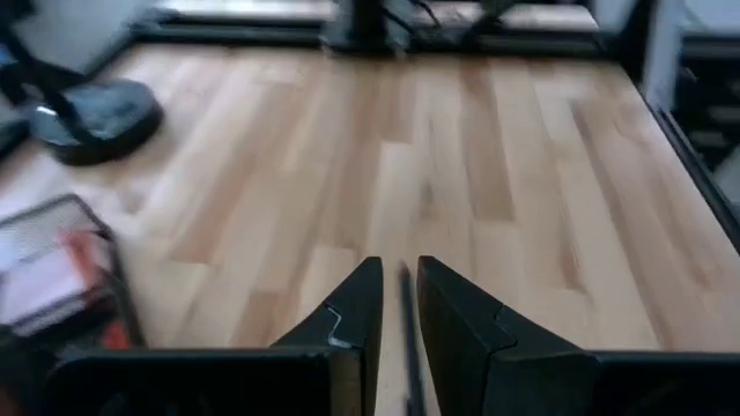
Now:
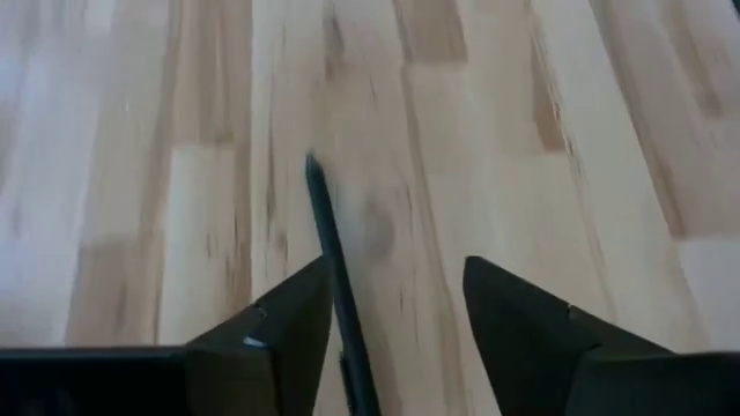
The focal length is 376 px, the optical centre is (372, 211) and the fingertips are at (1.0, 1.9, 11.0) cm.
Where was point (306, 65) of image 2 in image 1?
[407, 210]
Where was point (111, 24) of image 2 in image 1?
[294, 170]
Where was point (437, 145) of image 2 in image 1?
[490, 274]
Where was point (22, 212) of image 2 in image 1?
[222, 266]
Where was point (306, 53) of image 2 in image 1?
[408, 203]
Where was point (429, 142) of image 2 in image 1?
[485, 272]
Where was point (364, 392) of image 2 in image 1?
out of view
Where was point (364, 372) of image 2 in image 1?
out of view
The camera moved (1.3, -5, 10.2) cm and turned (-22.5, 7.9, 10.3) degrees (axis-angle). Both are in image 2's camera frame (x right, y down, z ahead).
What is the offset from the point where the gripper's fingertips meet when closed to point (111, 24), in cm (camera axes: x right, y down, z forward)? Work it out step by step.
Match in image 1: (294, 170)
Lens distortion: small
Without the rotation = (294, 170) rotated by (22.5, -7.9, -10.3) degrees = (202, 24)
Disparity in x = 202 − 111 = 91 px
Pixels from centre = 202 − 372 = -170 px
Depth = (focal length × move right − pixels from centre × move ahead) / disparity = (376 × 1.3 − (-170) × 10.2) / 91 = (488.8 − (-1734)) / 91 = 2222.8 / 91 = 24.4 cm
Right of the camera ≈ -17.2 cm
Down from the camera ≈ -12.3 cm
Offset = (right, down, depth) − fingertips = (-17.2, -12.3, 24.4) − (1.0, 1.9, 11.0) = (-18.2, -14.2, 13.4) cm
Between the fingers? no
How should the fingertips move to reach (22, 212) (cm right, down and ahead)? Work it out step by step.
Match in image 1: (222, 266)
Lens distortion: small
Without the rotation = (222, 266) rotated by (22.5, -7.9, -10.3) degrees = (156, 149)
Disparity in x = 156 − 22 = 134 px
Pixels from centre = 156 − 372 = -216 px
Depth = (focal length × move right − pixels from centre × move ahead) / disparity = (376 × 1.3 − (-216) × 10.2) / 134 = (488.8 − (-2203.2)) / 134 = 2692 / 134 = 20.1 cm
Right of the camera ≈ -19.0 cm
Down from the camera ≈ 0.0 cm
Offset = (right, down, depth) − fingertips = (-19.0, 0.0, 20.1) − (1.0, 1.9, 11.0) = (-20.0, -1.9, 9.1) cm
Between the fingers? no
